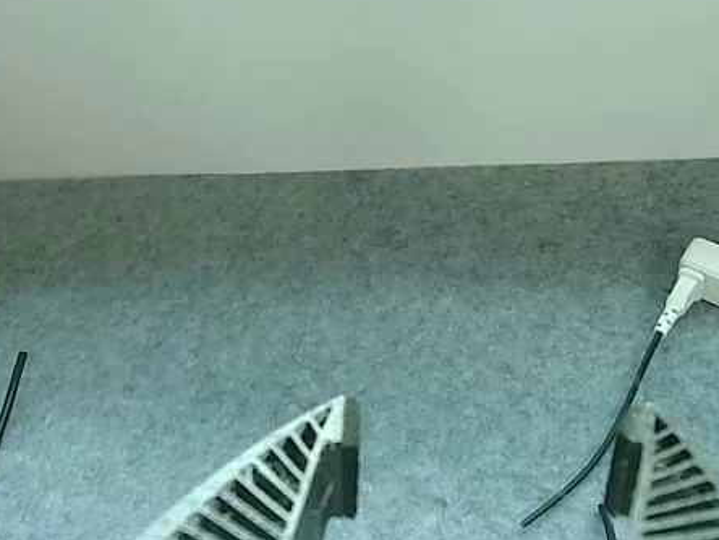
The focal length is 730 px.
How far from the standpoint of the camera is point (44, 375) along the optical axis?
518 mm

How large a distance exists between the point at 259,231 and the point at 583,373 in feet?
0.845

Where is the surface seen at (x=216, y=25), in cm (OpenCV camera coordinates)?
(-8.8, -15.1, 46.5)

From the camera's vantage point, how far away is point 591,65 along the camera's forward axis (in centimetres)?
42.0

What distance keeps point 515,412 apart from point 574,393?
1.33 inches

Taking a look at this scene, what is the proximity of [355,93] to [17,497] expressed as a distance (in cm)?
33.0

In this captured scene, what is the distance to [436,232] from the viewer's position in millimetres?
489

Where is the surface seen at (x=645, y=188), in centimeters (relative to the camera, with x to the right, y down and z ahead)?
(18.2, -5.2, 45.7)

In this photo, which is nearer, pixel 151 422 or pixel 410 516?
pixel 410 516

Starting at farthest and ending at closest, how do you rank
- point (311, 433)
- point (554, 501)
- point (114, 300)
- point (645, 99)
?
point (114, 300) > point (645, 99) > point (554, 501) > point (311, 433)

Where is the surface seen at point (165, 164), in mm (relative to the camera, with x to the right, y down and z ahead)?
(-153, -84, 598)

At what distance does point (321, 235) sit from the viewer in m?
0.519

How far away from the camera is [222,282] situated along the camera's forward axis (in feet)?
1.705

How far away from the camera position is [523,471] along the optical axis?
1.232 ft

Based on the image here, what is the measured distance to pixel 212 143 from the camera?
562 mm

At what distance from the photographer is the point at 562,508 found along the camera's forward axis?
358mm

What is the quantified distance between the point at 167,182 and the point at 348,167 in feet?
0.516

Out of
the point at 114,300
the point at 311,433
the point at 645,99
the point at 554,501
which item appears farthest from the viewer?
the point at 114,300

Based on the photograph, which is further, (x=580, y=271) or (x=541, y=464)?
(x=580, y=271)

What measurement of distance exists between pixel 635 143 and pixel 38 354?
0.432m

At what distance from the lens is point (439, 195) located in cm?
50.7

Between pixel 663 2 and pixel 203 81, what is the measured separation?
0.973ft

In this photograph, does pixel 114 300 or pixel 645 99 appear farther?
pixel 114 300
